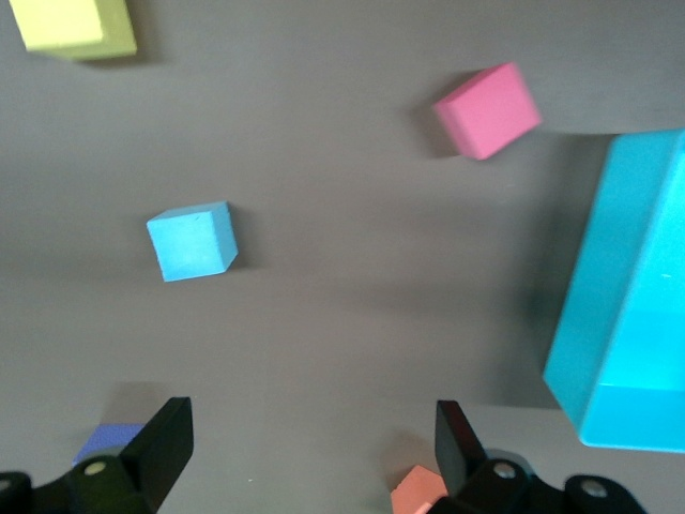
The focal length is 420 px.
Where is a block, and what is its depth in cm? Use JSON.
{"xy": [614, 369], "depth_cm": 51.6}
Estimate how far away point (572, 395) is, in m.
0.445
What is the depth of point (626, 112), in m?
0.422
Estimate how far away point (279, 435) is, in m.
0.530
